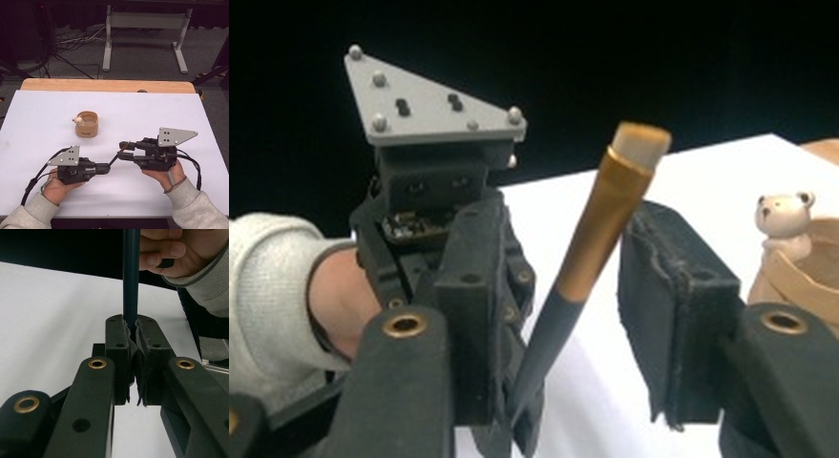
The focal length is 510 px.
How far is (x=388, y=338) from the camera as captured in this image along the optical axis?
6.7cm

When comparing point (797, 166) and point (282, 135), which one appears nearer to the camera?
point (797, 166)

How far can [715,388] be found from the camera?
0.080 metres

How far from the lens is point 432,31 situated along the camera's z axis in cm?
93.4

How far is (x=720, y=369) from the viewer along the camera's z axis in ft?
0.253

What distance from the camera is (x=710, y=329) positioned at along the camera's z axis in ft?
0.253

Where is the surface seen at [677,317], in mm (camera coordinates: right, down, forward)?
(21, 13, 78)

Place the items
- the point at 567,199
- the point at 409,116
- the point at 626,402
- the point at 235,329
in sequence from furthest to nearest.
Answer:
1. the point at 567,199
2. the point at 626,402
3. the point at 235,329
4. the point at 409,116

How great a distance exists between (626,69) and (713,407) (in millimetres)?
1089

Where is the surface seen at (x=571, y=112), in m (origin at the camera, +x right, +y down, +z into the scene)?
(0.080, -0.251, 1.097)

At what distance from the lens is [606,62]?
42.20 inches

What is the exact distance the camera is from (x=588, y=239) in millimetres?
87

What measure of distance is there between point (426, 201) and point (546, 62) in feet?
2.863

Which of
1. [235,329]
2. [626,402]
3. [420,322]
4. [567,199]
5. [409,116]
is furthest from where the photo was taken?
[567,199]

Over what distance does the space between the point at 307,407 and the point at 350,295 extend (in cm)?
19.1

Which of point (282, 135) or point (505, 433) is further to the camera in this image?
point (282, 135)

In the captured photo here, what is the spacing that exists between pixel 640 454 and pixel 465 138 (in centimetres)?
18.7

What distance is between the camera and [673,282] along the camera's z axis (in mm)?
79

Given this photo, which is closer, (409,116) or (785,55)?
(409,116)

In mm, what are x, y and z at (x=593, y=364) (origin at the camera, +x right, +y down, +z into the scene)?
(37, 85, 328)

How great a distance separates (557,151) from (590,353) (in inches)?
32.77

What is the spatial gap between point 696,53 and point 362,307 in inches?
42.49

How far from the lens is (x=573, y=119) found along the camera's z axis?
110.6cm
